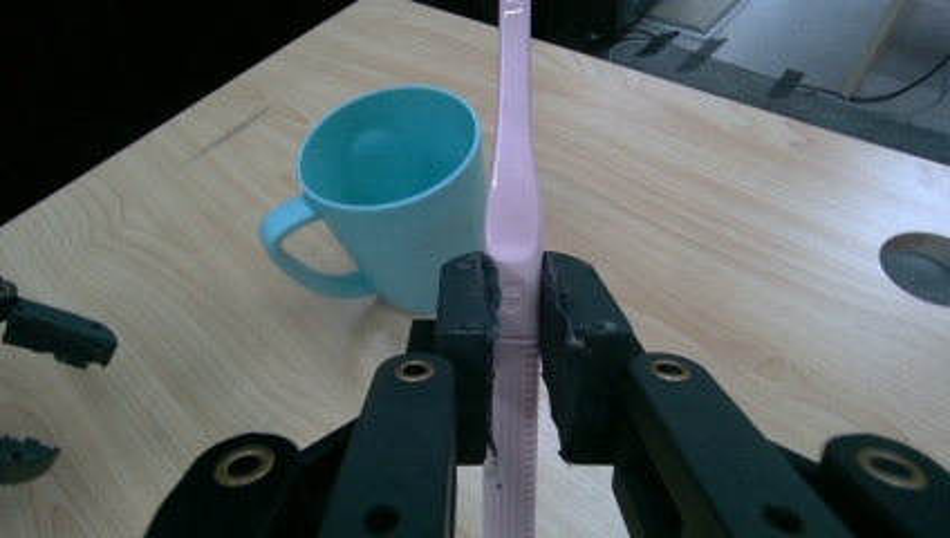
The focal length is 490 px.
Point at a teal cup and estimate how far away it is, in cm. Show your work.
Location: (390, 169)
Edge pixels: (341, 296), (445, 92)
Size in the image = √((445 - 341)² + (296 - 92)²) = 229 px
Real size ≈ 12.1 cm
Depth = focal length × real size / size in the image = 490 × 12.1 / 229 = 25.9 cm
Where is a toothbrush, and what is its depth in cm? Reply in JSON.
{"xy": [511, 214], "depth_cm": 9.2}
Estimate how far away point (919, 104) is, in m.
1.229
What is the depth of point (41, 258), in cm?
36.0
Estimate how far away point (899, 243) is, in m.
0.278
